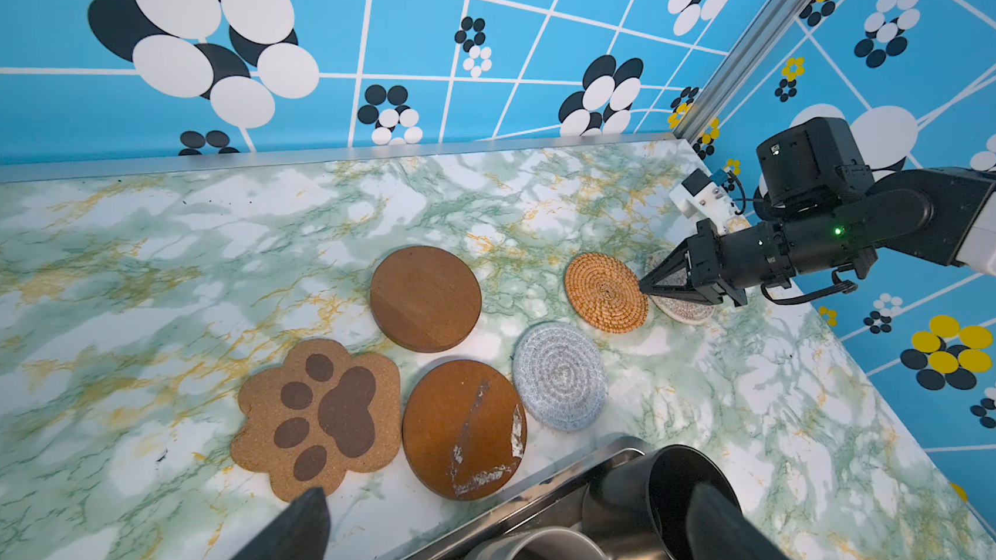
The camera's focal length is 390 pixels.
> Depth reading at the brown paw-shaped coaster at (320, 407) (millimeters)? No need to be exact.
314
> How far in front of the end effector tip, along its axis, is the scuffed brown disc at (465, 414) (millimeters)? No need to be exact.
199
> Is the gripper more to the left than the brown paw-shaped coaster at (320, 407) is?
nope
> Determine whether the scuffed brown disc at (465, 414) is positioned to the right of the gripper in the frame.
nope
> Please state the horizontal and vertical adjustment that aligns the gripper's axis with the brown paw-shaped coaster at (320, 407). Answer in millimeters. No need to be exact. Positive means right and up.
-146, -138
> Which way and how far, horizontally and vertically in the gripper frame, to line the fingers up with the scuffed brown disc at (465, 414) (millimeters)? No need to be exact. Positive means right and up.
-33, -165
